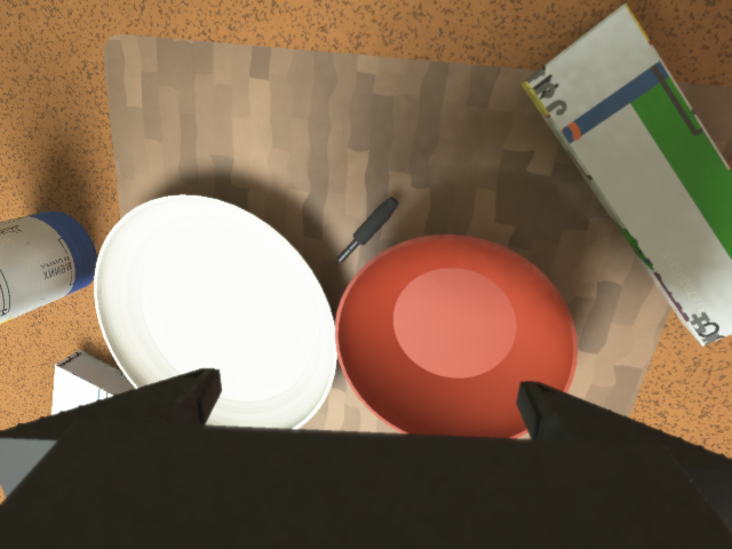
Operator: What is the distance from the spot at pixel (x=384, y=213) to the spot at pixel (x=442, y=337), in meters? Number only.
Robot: 0.062
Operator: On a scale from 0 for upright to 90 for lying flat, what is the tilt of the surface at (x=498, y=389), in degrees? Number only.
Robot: 47
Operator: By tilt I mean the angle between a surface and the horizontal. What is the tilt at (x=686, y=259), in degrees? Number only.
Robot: 0
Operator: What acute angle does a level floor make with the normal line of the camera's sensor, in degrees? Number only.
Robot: 65
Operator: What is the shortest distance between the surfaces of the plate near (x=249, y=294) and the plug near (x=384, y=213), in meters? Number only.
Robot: 0.013
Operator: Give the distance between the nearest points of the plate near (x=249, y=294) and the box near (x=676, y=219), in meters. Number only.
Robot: 0.106
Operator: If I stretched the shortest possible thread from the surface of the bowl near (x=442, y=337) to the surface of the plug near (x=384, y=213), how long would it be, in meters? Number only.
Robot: 0.016
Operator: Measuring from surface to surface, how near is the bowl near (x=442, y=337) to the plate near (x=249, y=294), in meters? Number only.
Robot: 0.005
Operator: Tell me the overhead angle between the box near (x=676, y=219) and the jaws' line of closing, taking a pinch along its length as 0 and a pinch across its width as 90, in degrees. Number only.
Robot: 49
